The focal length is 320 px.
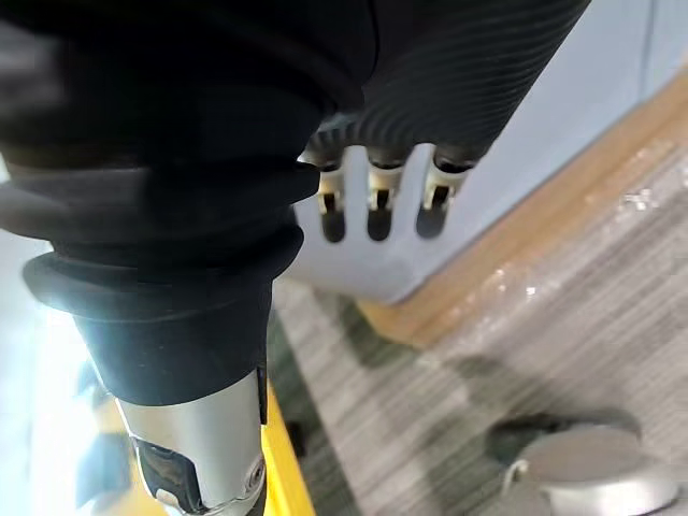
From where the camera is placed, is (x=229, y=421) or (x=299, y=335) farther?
(x=299, y=335)

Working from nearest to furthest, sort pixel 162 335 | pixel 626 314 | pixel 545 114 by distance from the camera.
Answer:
1. pixel 162 335
2. pixel 545 114
3. pixel 626 314

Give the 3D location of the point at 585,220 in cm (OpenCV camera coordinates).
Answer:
(37.8, -7.8, 49.3)

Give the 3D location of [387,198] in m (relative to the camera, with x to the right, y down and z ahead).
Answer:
(0.022, -0.031, 0.136)

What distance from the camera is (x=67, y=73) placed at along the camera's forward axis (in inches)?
1.39

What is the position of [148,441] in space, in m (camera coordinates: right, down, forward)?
(-0.034, 0.031, 0.060)

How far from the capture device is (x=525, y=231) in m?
0.46

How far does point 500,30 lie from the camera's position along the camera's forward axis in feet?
0.19

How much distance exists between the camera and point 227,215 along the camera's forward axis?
49 mm

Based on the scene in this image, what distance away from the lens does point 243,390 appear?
0.07 metres

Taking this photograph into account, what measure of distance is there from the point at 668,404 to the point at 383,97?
1.781 feet

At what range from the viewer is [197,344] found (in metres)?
0.06

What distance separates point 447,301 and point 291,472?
1.132ft

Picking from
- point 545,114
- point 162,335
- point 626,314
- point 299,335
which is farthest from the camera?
point 299,335

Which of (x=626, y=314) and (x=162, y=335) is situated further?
(x=626, y=314)

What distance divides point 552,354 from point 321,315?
412 mm

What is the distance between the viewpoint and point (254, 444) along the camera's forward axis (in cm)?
7.3

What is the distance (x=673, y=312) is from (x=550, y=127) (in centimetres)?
32.2

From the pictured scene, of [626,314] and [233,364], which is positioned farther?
[626,314]

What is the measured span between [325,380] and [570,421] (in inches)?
15.65

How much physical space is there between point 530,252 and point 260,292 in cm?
55.5

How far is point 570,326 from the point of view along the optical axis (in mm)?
467

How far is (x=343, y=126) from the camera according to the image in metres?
0.07
